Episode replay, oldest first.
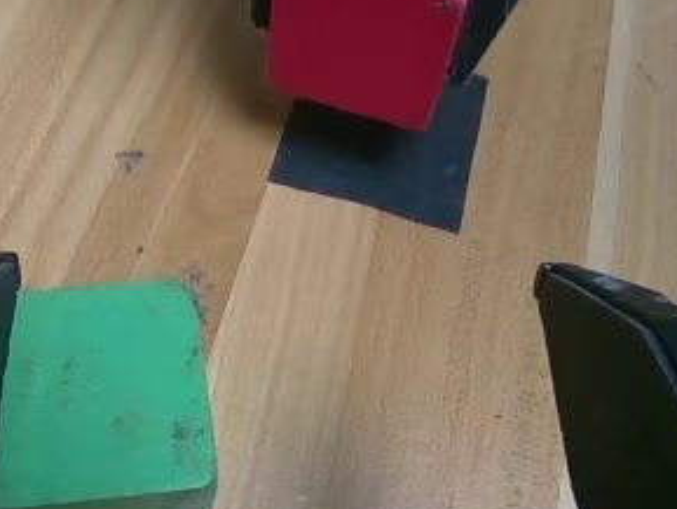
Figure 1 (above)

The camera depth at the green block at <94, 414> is 15 centimeters.
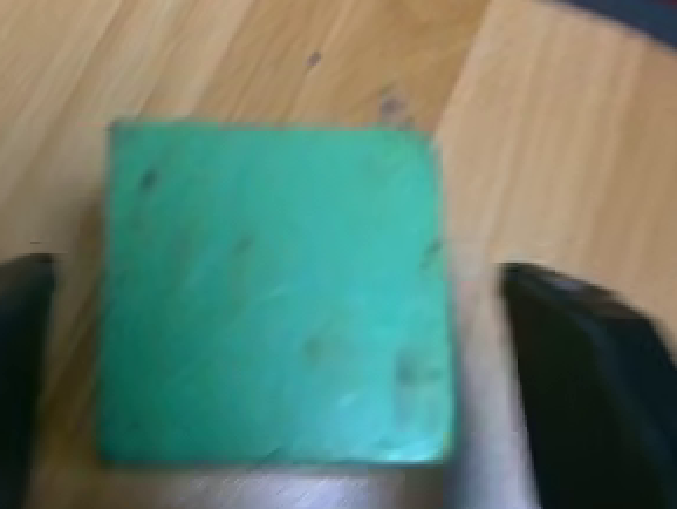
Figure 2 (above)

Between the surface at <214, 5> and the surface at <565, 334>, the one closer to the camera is the surface at <565, 334>.
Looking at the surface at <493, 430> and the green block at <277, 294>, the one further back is the surface at <493, 430>.
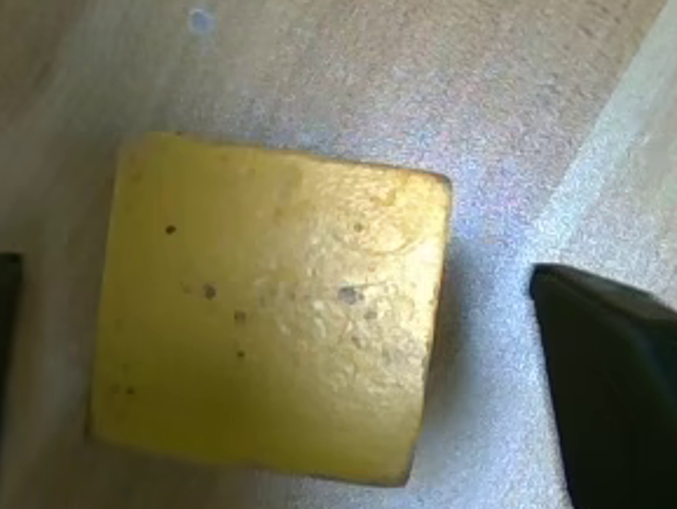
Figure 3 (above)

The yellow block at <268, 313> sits 10 centimeters from the camera.
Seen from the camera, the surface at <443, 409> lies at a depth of 14 centimeters.
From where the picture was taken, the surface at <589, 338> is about 11 centimeters away.
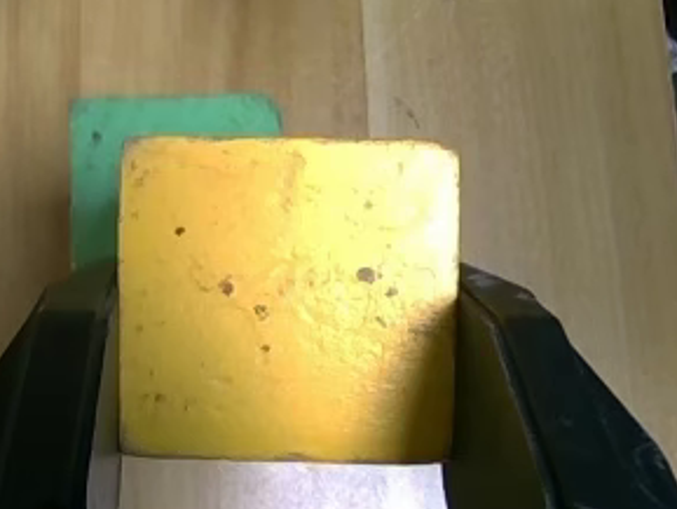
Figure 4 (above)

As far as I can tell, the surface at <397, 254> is 11 centimeters from the camera.
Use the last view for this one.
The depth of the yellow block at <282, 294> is 11 centimeters.
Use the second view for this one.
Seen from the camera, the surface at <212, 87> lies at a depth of 15 centimeters.
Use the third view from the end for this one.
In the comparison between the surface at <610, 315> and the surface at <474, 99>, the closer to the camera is the surface at <610, 315>.
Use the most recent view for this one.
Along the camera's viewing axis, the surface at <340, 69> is 26 centimeters out.
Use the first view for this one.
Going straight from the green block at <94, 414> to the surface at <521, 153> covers 14 centimeters.
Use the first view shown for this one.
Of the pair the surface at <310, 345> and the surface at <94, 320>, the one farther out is the surface at <310, 345>.
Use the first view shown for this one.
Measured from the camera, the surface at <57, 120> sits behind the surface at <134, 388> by 8 centimeters.
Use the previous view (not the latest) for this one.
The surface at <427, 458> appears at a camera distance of 14 centimeters.
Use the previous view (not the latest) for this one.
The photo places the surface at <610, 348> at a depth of 11 centimeters.
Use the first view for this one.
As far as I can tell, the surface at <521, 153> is 25 centimeters from the camera.
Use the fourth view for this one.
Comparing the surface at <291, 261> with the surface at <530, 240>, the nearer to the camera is the surface at <291, 261>.
